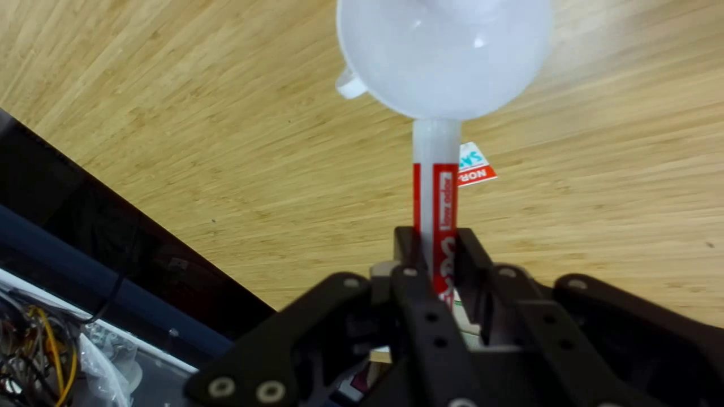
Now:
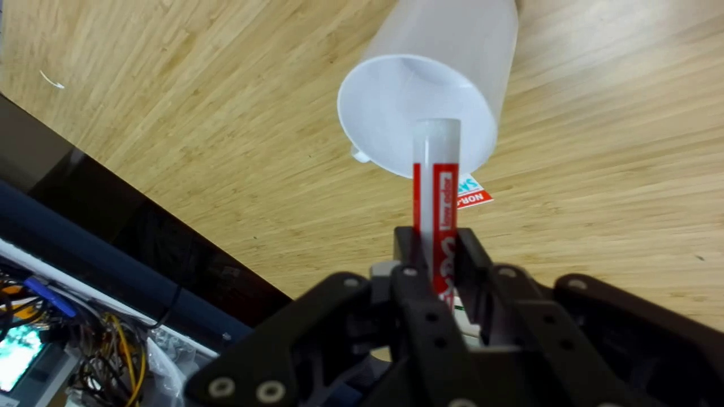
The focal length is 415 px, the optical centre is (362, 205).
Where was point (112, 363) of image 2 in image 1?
[36, 363]
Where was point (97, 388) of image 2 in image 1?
[17, 391]
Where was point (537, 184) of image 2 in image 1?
[550, 159]
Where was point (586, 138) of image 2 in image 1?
[618, 103]
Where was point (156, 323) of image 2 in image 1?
[91, 317]
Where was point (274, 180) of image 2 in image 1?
[243, 150]
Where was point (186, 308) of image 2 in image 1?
[128, 301]
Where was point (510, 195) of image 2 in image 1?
[517, 172]
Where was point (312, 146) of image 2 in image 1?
[294, 108]
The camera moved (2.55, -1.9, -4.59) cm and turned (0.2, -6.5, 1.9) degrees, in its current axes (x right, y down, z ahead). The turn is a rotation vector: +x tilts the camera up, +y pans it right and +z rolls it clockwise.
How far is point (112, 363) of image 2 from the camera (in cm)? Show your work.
Same point in image 1: (36, 363)
Lens distortion: small
Corrected for the turn = (36, 363) rotated by (-0.2, 6.5, -1.9) degrees = (111, 362)
Disparity in x = 111 - 112 = -1 px, too small to triangulate
Depth by eye ≈ 85.1 cm
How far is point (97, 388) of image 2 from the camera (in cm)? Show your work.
Same point in image 1: (17, 391)
Lens distortion: small
Corrected for the turn = (17, 391) rotated by (-0.2, 6.5, -1.9) degrees = (95, 387)
Disparity in x = 95 - 97 = -2 px, too small to triangulate
Depth by eye ≈ 87.0 cm
